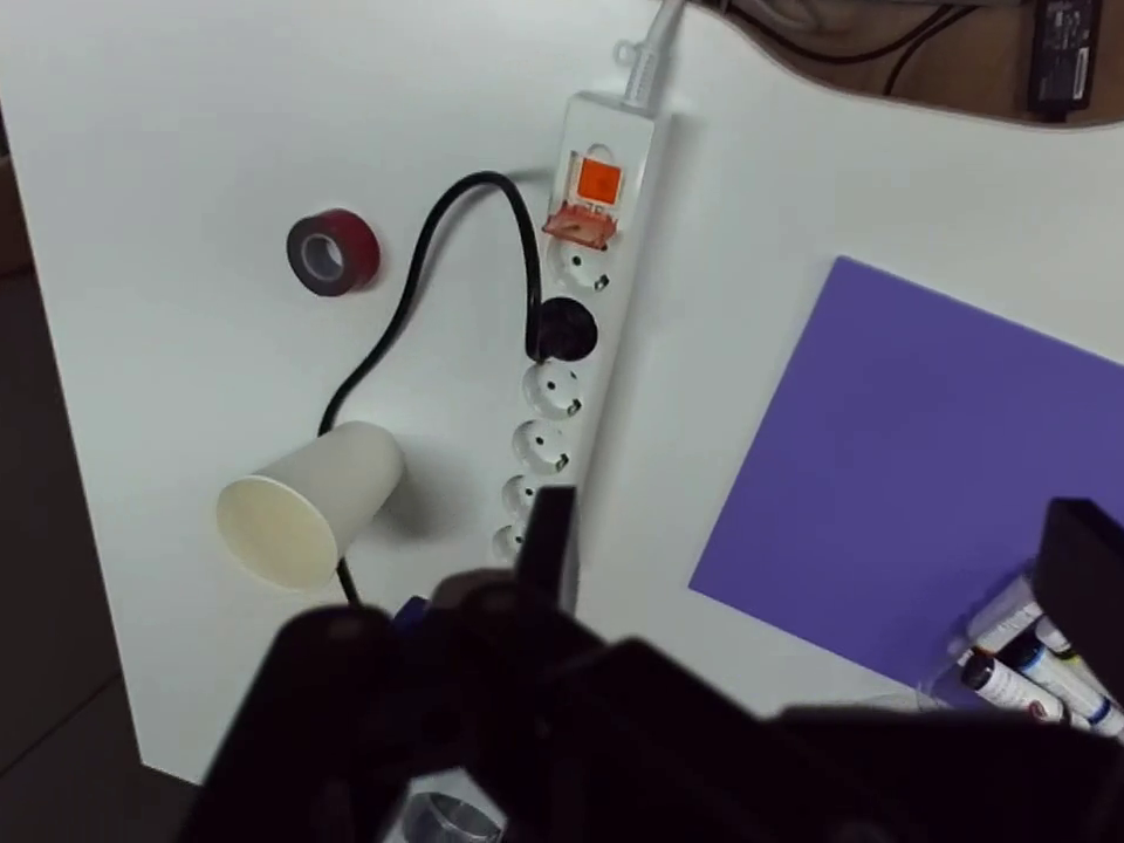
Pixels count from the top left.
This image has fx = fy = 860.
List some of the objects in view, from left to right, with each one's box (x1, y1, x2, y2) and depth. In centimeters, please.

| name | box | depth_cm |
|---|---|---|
| white paper cup | [217, 422, 403, 590] | 52.5 |
| red tape roll | [287, 208, 381, 296] | 53.4 |
| white power strip | [492, 92, 669, 561] | 45.7 |
| black power plug | [537, 296, 599, 362] | 48.5 |
| black power adapter | [1027, 0, 1102, 122] | 96.8 |

